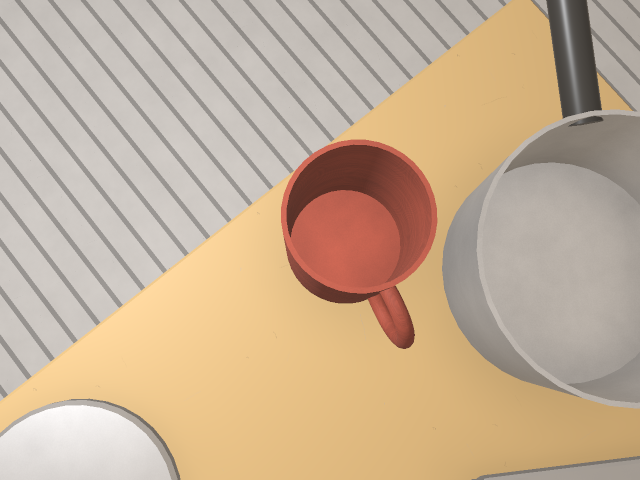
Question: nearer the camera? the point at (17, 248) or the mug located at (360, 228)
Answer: The mug located at (360, 228).

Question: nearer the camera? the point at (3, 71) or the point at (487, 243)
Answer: The point at (487, 243).

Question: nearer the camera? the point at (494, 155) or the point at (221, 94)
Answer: The point at (494, 155).

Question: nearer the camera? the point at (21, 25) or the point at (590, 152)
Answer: The point at (590, 152).

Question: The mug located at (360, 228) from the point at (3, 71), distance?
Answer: 944mm.

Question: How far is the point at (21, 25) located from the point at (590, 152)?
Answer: 1064mm.

